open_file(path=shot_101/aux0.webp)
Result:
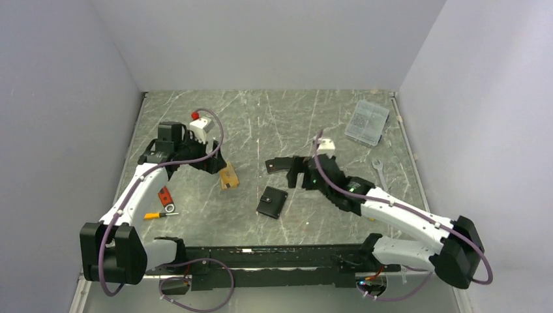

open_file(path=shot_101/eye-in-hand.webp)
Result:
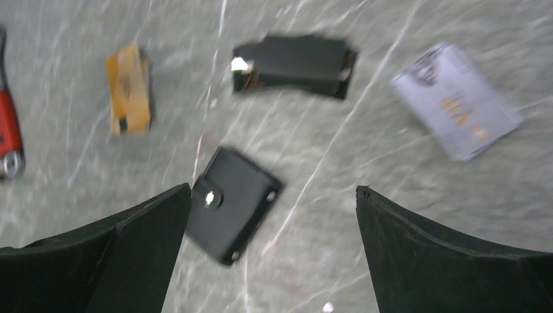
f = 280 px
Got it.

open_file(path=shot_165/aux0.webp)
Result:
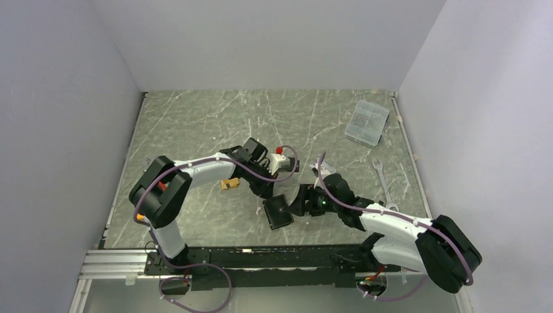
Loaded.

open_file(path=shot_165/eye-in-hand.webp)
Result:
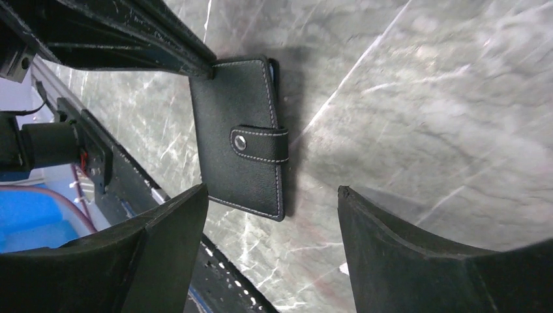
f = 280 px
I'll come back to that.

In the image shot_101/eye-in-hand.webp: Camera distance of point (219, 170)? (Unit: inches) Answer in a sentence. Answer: The camera is separated from point (219, 170) by 11.8 inches.
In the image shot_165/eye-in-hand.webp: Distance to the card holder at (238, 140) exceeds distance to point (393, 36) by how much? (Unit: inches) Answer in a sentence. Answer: Depth-wise, the card holder at (238, 140) exceeds point (393, 36) by 1.9 inches.
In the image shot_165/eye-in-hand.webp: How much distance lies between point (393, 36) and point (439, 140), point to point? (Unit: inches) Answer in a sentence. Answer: Point (393, 36) and point (439, 140) sit about 2.1 inches from each other.
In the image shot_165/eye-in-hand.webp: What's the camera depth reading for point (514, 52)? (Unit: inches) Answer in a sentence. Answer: The distance from the camera to point (514, 52) comes out to 4.1 inches.
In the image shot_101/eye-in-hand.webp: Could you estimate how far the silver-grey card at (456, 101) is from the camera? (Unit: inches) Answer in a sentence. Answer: The camera is separated from the silver-grey card at (456, 101) by 9.3 inches.
